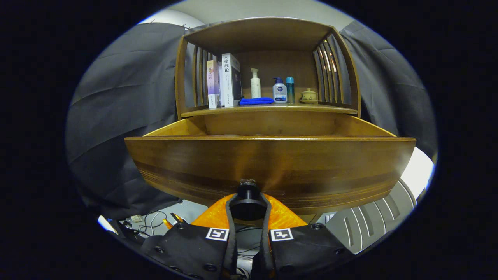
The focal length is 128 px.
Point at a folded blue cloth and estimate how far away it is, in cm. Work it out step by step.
Location: (256, 101)
Endpoints: (239, 101), (273, 100)
Span in the image = sqrt((273 - 239)^2 + (101 - 100)^2) = 34 px
Physical span: about 13.4 cm
Distance = focal length * physical span / span in the image = 128 * 13.4 / 34 = 50.4 cm
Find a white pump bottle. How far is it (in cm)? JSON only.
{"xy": [255, 83], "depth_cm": 49.4}
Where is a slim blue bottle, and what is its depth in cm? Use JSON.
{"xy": [290, 89], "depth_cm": 48.9}
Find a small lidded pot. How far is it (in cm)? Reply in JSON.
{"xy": [308, 95], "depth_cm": 48.8}
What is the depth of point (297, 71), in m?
0.526
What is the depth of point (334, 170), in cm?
12.0
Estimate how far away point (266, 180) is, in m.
0.139
